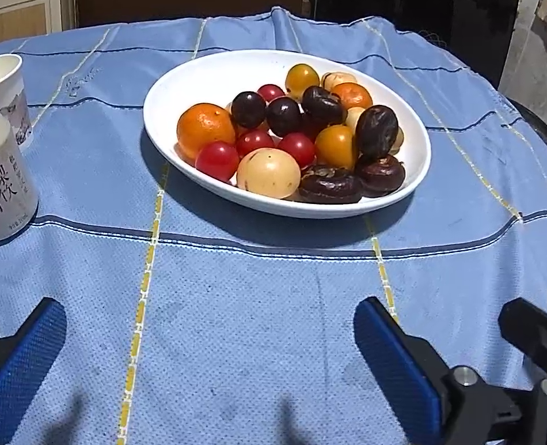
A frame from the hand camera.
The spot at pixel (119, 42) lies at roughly 44.7 cm from the camera.
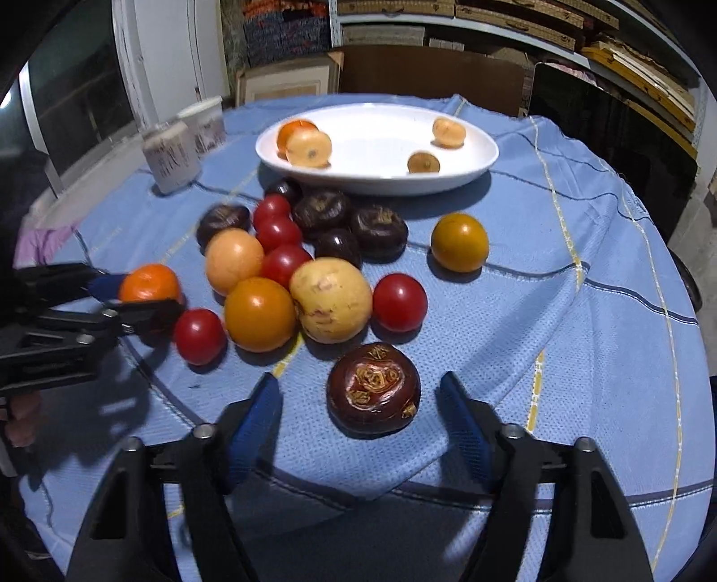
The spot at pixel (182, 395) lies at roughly 12.5 cm from the camera.
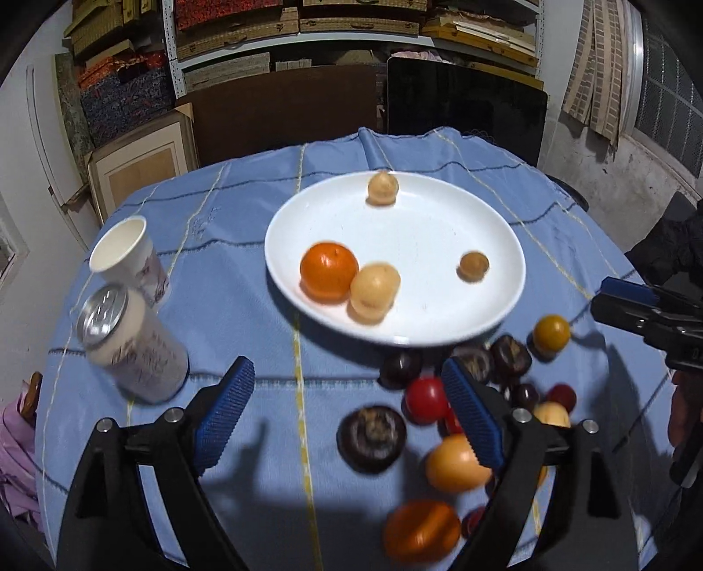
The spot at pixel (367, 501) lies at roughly 13.4 cm from the camera.
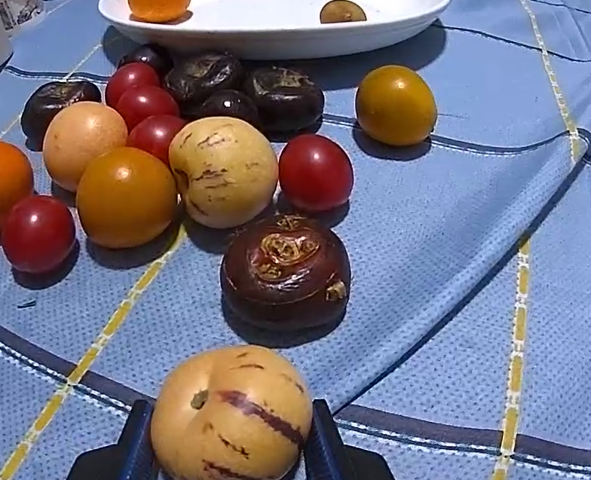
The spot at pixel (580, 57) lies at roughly 30.6 cm from the camera.
